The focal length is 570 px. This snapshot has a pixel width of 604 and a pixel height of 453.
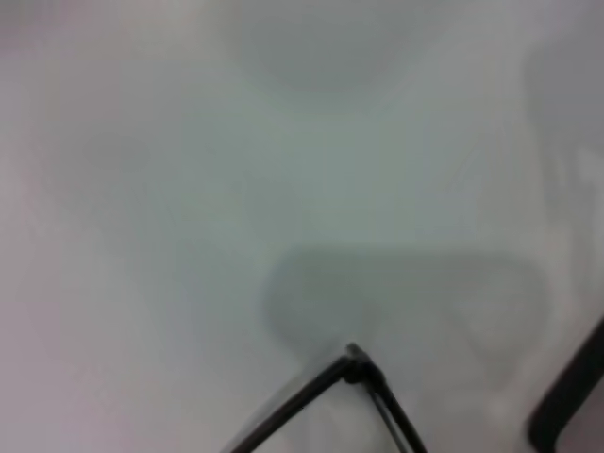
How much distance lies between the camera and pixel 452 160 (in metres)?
0.21

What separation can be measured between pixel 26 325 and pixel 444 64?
0.16 m

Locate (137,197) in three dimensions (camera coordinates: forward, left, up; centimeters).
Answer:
(17.8, 5.3, 0.9)

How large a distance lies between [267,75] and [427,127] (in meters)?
0.06

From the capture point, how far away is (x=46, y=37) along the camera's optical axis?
166mm

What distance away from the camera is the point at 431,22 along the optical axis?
0.20 m

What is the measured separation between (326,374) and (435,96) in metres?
0.11

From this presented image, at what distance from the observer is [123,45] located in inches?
6.79

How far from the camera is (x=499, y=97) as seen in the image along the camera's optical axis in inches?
8.49

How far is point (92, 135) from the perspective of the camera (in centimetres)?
17.2

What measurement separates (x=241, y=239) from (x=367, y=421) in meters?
0.08

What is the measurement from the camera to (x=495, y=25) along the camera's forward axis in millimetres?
212

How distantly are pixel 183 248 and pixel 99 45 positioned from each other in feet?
0.21

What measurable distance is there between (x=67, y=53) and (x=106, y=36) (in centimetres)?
1.2

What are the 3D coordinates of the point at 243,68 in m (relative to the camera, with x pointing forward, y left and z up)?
(0.184, 0.021, 0.051)

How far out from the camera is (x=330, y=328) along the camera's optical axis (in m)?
0.20

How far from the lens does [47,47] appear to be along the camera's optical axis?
0.17m

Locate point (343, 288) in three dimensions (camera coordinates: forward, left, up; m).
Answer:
(0.201, -0.013, -0.021)
